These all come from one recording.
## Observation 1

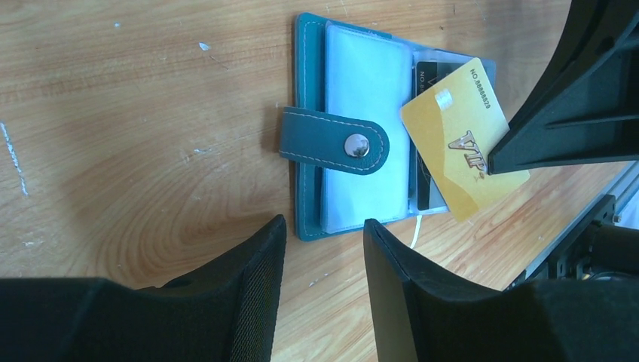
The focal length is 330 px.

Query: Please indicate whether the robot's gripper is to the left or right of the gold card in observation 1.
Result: left
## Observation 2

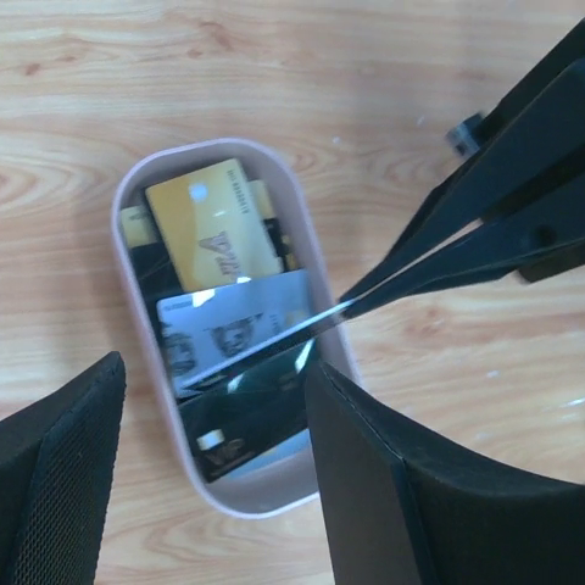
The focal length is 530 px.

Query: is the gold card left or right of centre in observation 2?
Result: left
